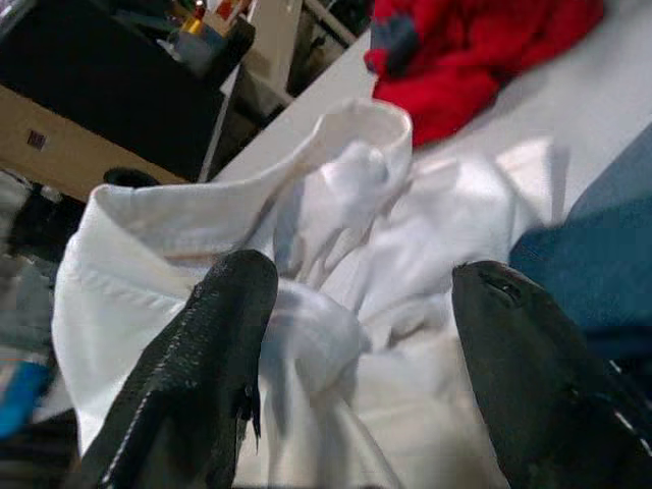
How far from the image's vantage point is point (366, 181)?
0.629 feet

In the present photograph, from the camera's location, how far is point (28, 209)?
3.035 feet

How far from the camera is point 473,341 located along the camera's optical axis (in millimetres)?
89

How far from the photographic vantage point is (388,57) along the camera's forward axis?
1.005ft

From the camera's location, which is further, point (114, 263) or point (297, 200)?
point (297, 200)

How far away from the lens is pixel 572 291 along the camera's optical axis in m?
0.139

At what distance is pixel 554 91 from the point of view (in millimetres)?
246

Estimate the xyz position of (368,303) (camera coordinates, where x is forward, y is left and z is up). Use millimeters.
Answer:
(162, -16, -23)

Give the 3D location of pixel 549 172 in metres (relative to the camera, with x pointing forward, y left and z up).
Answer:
(0.223, -0.120, 0.039)

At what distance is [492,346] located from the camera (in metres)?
0.080

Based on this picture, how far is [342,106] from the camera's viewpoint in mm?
215

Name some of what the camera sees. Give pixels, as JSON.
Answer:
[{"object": "shirt", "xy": [347, 305]}]

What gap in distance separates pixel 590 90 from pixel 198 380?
0.257 metres

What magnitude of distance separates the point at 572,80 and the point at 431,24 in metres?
0.095

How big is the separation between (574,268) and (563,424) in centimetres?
9.8

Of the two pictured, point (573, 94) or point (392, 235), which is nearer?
point (392, 235)

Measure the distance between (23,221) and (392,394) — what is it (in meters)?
1.084

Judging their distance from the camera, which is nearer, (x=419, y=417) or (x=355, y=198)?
(x=419, y=417)
